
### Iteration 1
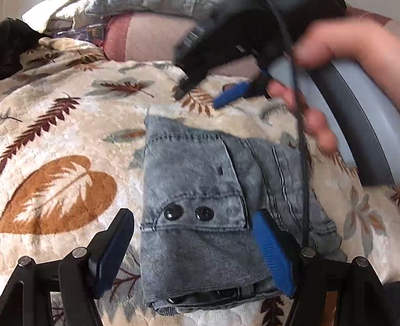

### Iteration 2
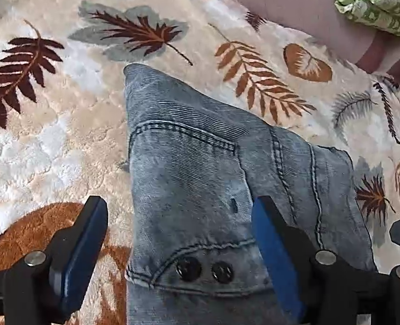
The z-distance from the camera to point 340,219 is 9.7 inches.
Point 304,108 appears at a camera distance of 14.2 inches.
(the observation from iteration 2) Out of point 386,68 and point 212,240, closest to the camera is point 212,240.
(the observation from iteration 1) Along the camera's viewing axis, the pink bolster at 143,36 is 22.1 inches out.
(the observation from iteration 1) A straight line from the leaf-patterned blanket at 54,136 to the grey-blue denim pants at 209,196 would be 9.9 inches long.
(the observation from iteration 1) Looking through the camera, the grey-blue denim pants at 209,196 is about 6.9 inches away.
